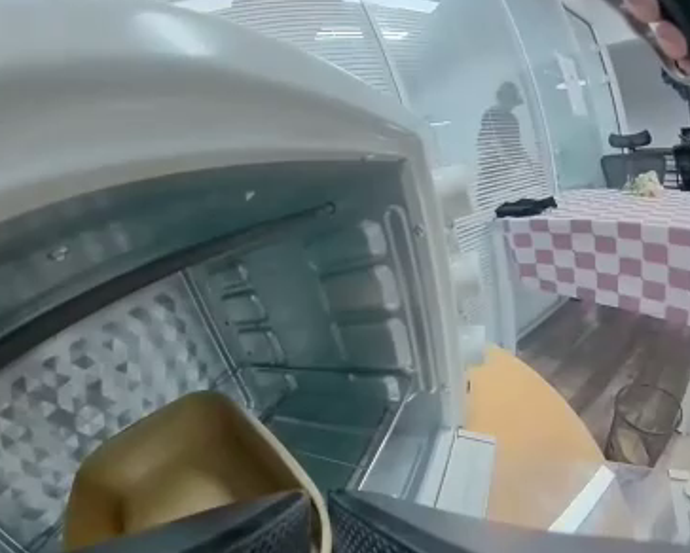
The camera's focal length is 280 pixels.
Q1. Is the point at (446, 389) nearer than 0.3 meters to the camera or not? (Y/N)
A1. Y

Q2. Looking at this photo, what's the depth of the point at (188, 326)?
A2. 0.276 meters

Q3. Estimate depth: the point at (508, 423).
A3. 0.238 meters

